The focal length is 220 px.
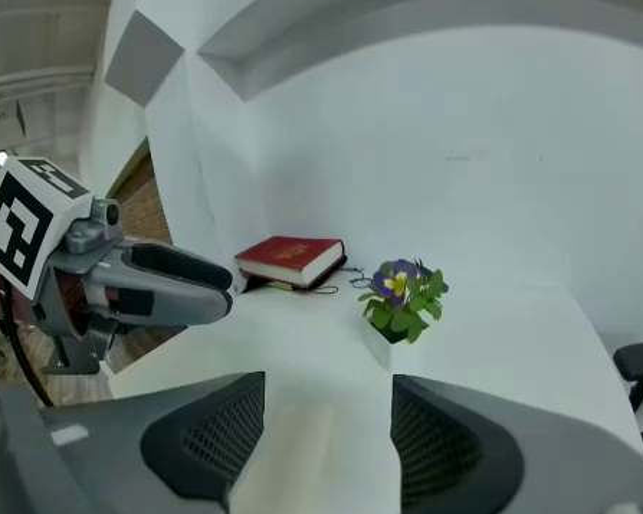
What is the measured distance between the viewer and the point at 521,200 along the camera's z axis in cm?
32.8

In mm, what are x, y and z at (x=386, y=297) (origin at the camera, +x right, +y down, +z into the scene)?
(70, 43, 225)

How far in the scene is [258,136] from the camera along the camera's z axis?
603mm

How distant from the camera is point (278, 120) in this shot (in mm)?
549

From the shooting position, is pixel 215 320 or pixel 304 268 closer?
pixel 215 320

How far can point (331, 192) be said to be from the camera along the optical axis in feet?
1.802

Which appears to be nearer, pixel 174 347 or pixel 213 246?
pixel 174 347

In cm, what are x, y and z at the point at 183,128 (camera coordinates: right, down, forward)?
(-38.4, -36.2, 50.7)

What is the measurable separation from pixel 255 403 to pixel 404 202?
47.5cm

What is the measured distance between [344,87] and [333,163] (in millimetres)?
181

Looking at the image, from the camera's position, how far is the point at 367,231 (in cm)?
53.7

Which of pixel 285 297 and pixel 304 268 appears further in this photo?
pixel 285 297

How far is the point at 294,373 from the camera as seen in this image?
0.294m

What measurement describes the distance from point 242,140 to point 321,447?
73.9cm

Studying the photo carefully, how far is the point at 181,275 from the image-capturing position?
0.186 m

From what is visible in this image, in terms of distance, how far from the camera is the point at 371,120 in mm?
430

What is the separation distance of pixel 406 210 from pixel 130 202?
7.437 ft

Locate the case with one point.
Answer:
[278,477]
